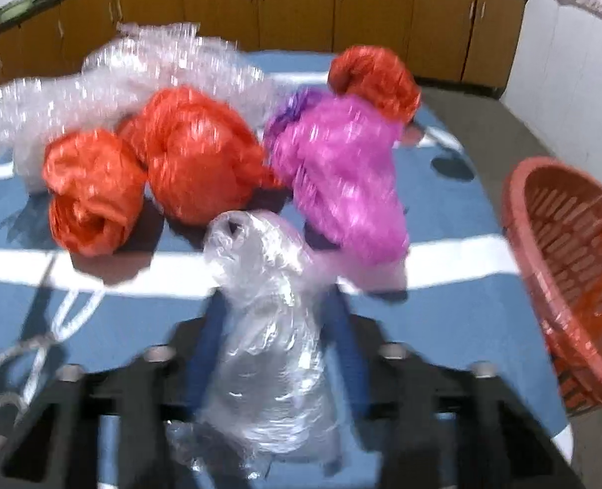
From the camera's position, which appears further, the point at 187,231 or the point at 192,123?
the point at 187,231

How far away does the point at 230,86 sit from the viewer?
20.2 centimetres

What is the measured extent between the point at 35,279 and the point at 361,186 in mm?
210

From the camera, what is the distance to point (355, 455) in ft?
0.34

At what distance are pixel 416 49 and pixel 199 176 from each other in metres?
1.71

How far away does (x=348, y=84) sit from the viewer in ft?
0.86

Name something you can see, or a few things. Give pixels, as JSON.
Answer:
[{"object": "crumpled clear plastic bag", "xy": [268, 341]}]

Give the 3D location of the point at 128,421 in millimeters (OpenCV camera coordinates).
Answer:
(-37, 40, 52)

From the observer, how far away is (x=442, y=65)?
1401 mm

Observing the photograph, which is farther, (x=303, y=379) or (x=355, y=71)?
(x=355, y=71)

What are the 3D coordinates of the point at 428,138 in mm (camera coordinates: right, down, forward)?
(115, -91, 244)

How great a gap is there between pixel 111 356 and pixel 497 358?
194 mm

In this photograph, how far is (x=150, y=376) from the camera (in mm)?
67

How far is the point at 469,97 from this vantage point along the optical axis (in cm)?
151.7

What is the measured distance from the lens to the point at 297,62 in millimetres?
366

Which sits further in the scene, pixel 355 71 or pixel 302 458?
pixel 355 71

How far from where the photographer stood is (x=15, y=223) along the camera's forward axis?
176 mm

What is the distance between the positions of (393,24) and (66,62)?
188.0 centimetres
